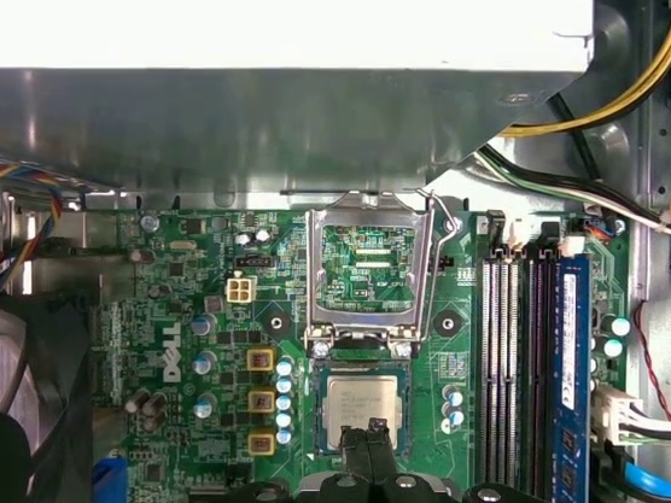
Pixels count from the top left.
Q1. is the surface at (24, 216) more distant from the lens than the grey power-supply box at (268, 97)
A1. Yep

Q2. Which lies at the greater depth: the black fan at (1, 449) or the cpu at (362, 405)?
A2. The farther one is the cpu.

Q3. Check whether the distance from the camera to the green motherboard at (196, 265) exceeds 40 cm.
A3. Nope

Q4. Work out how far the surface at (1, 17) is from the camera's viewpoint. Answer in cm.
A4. It's 6.8 cm away.

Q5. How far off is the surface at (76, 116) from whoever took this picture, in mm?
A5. Looks like 95 mm.

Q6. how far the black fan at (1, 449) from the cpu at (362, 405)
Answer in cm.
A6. ~12.9 cm

